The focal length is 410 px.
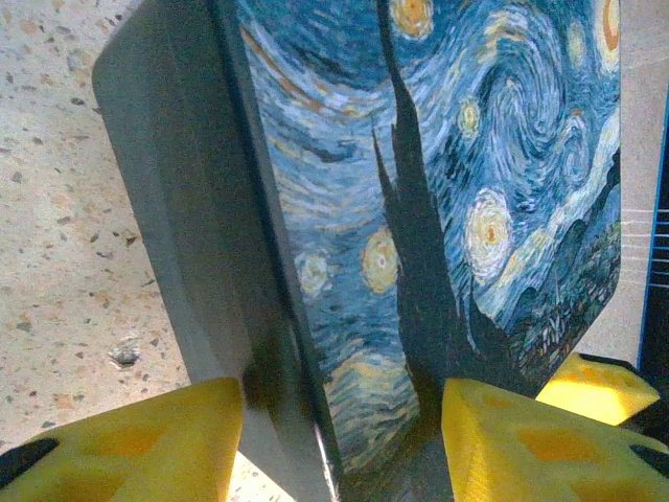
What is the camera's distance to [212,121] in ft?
0.200

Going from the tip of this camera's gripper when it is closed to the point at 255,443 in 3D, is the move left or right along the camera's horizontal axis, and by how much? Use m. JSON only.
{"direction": "left", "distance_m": 0.020}

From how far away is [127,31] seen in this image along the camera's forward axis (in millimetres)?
71

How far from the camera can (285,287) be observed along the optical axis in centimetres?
6.3

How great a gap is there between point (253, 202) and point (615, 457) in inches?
2.56

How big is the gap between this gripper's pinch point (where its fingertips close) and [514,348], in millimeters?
56

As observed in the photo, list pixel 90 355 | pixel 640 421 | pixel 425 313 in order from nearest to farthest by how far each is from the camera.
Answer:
pixel 425 313 < pixel 90 355 < pixel 640 421

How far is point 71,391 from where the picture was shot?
4.24 inches

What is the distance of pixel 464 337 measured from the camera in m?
0.097

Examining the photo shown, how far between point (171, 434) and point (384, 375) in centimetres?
3.9

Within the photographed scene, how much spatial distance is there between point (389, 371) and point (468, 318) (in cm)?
2.9

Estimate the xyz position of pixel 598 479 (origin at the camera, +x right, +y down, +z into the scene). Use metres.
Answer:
(0.037, 0.032, 0.057)

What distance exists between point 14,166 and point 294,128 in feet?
0.261

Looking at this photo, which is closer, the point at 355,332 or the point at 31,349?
the point at 355,332

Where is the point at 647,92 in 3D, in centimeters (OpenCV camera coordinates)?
(37.8, -19.0, 48.6)

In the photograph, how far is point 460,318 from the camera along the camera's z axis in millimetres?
94

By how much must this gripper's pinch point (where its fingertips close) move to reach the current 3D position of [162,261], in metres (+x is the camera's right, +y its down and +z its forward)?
(-0.045, -0.031, 0.011)

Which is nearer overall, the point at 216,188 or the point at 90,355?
the point at 216,188

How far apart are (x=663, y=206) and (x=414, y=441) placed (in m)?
0.702

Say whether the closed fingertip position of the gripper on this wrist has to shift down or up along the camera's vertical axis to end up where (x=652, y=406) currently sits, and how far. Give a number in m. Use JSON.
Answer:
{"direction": "down", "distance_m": 0.045}

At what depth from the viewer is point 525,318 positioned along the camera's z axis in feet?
0.390

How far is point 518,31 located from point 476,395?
8.7 cm

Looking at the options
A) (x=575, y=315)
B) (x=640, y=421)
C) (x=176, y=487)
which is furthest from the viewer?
(x=640, y=421)

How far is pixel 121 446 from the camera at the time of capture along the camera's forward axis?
6.9 cm

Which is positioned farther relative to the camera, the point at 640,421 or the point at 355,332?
the point at 640,421

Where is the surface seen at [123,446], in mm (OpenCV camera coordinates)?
(-36, 34, 69)

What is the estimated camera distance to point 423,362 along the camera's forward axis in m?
0.086
